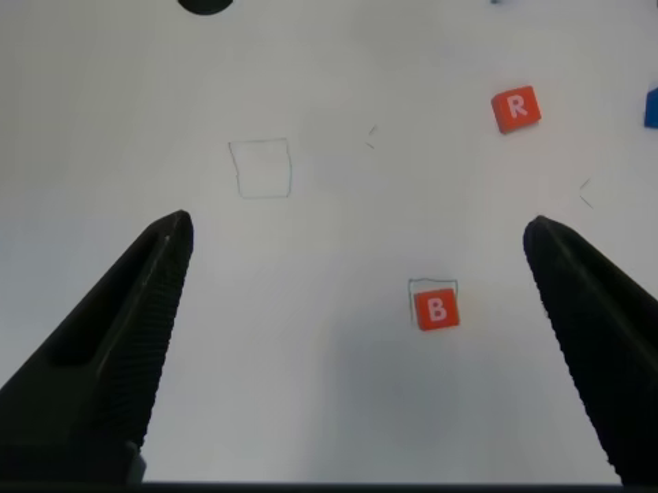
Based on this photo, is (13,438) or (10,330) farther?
(10,330)

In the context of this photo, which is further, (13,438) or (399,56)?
(399,56)

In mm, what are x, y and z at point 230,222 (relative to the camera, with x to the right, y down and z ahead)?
(-82, -20, 369)

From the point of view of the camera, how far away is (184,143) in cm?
37.2

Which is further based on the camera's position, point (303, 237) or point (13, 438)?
point (303, 237)

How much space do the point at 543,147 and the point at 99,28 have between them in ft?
1.288

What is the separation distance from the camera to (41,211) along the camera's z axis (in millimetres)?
368

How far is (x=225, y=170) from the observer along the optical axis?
0.371 m

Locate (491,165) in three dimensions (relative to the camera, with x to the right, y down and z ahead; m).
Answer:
(0.135, -0.068, 0.370)

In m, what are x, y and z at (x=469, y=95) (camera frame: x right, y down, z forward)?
(0.118, -0.127, 0.373)

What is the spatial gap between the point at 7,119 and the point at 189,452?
323 mm

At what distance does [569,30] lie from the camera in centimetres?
37.5

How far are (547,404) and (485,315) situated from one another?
8.7 centimetres

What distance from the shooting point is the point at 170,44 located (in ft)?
1.232

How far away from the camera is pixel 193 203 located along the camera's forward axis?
0.369m

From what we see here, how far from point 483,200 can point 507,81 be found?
0.104m

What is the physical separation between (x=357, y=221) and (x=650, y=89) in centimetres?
27.1

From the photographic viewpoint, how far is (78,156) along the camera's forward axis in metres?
0.371

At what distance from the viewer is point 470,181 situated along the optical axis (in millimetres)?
370

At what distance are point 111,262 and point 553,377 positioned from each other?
376mm

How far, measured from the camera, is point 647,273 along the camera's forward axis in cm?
36.6
